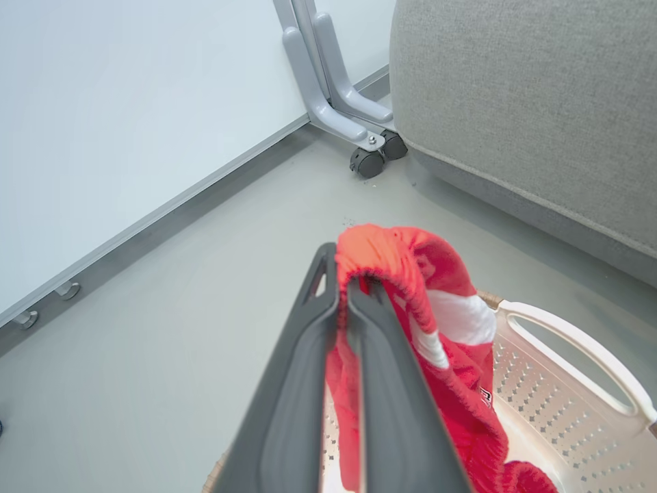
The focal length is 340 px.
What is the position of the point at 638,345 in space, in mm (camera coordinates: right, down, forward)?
(338, 108, 349)

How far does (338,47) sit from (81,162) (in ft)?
1.60

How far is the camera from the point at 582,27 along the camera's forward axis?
0.780 ft

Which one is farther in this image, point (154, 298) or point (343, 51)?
point (343, 51)

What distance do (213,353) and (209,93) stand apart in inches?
16.40

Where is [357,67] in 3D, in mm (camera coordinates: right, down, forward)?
(63, -380, 696)

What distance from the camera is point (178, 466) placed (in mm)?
399

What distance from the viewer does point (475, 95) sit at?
0.34 metres

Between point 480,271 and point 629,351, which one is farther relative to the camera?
point 480,271

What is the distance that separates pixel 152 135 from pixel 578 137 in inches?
22.42

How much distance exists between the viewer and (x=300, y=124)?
0.69 m

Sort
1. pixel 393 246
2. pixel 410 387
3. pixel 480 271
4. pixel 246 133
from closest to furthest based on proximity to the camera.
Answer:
pixel 410 387
pixel 393 246
pixel 480 271
pixel 246 133

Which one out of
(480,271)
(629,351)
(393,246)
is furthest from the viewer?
(480,271)

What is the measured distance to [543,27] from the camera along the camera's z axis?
0.848ft

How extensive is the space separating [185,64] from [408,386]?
0.59m

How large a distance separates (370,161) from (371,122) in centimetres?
9.5

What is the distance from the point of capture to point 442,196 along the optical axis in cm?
55.0

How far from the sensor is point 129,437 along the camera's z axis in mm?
435

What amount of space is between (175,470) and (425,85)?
0.54 m

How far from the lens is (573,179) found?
0.31m

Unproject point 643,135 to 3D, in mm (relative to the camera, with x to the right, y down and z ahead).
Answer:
(242, -85, 241)

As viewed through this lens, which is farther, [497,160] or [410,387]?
[497,160]

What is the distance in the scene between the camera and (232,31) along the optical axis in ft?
1.72
